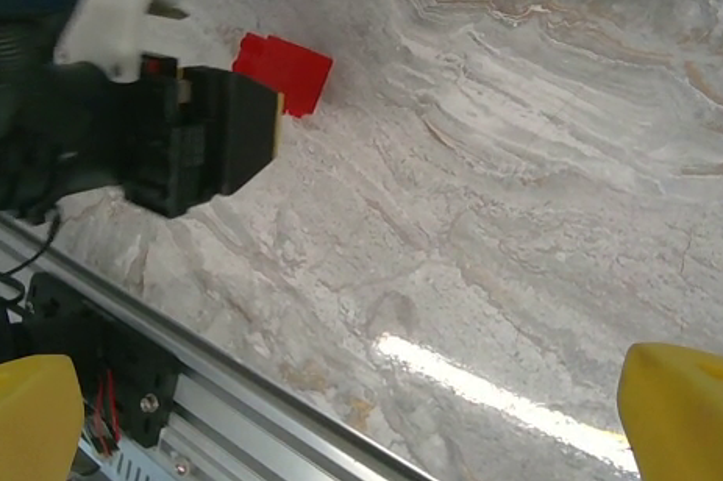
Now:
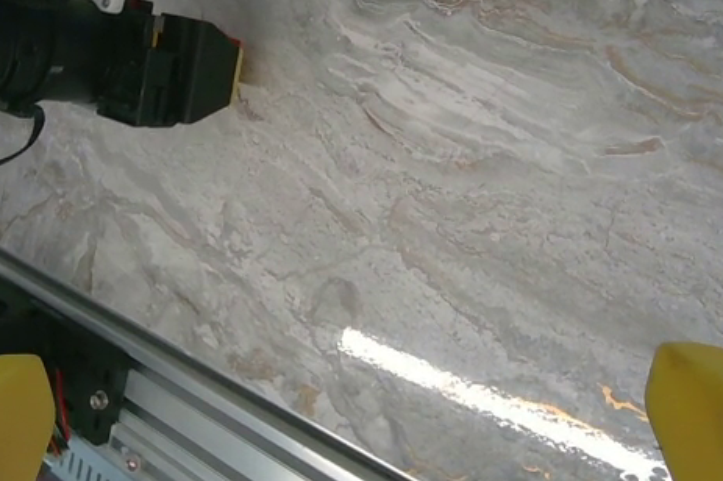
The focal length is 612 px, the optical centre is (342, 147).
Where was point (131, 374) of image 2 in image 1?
[181, 378]
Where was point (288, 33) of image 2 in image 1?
[345, 42]
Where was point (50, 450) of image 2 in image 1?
[101, 451]
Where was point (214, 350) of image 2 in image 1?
[265, 359]
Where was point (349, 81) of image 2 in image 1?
[408, 92]
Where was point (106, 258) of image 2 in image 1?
[158, 262]
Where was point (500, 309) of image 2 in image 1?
[565, 332]
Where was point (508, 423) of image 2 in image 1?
[571, 450]
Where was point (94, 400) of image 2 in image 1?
[144, 403]
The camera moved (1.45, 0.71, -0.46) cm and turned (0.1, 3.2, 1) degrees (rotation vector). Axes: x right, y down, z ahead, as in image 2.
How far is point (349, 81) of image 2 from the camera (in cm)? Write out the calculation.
Same point in image 1: (408, 92)
Lens distortion: small
With the camera's turn undone = (408, 92) rotated by (-0.1, -3.2, -1) degrees = (373, 92)
Parallax in x = 373 - 349 = 24 px
Pixels from centre = 373 - 342 = 31 px
Depth = (focal length * move right - pixels from centre * move ahead) / parallax = (612 * 1.45 - 31 * (-0.46)) / 24 = (887.4 - (-14.26)) / 24 = 901.66 / 24 = 37.6 cm
